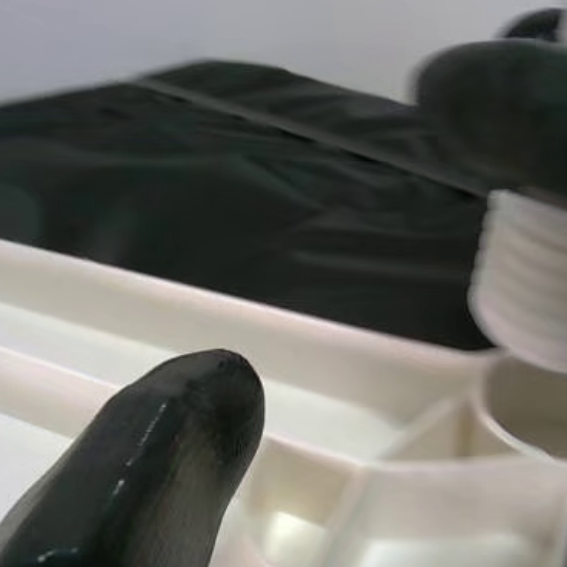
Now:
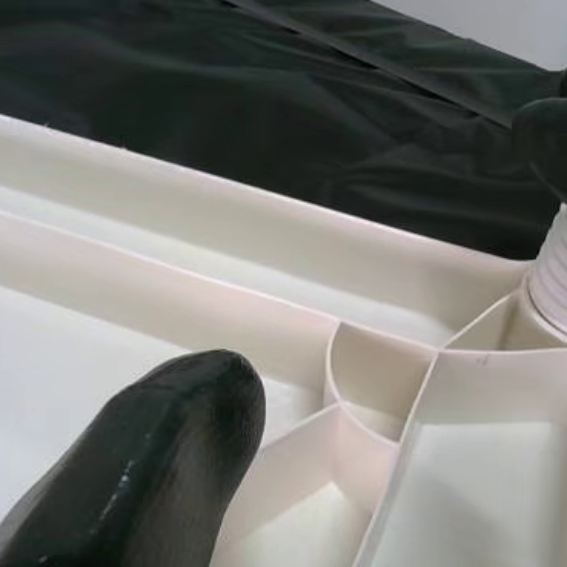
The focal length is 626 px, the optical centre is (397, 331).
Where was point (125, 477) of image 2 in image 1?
on the gripper
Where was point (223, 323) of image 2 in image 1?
hidden
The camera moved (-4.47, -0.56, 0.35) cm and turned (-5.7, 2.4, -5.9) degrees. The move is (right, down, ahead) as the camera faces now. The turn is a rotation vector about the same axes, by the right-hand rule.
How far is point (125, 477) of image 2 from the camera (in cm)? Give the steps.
Match in image 1: it moves with the camera, so can't triangulate
Depth ≈ 6.1 cm
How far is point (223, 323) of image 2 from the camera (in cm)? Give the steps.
Match in image 1: hidden, so can't triangulate
Depth ≈ 18.2 cm
